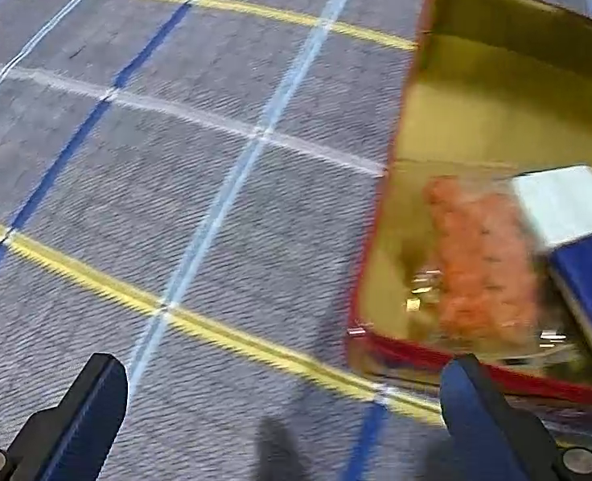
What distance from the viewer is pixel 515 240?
7.33 inches

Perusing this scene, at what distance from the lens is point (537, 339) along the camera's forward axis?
16.3 centimetres

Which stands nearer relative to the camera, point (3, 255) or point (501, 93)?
point (3, 255)

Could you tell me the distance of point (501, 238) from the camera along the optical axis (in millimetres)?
185

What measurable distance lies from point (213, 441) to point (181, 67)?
222 mm

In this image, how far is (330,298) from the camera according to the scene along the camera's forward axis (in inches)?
8.66

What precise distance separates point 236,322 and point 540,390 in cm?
12.8

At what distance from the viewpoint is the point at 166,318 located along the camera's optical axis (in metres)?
0.216

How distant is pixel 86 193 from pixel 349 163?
0.463 ft

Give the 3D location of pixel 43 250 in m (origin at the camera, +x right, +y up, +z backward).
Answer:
(-0.130, -0.006, -0.232)

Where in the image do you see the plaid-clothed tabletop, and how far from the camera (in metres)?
[125, 134], 0.268 metres

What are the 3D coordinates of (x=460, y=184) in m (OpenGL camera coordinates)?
(0.068, 0.023, -0.197)

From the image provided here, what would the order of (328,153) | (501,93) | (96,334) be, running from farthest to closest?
1. (501,93)
2. (328,153)
3. (96,334)

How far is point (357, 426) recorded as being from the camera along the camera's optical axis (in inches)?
7.56

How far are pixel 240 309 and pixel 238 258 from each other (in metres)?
0.025

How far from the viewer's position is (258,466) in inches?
7.24

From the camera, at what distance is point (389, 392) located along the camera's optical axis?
0.199 metres

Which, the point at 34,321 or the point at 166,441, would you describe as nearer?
the point at 166,441
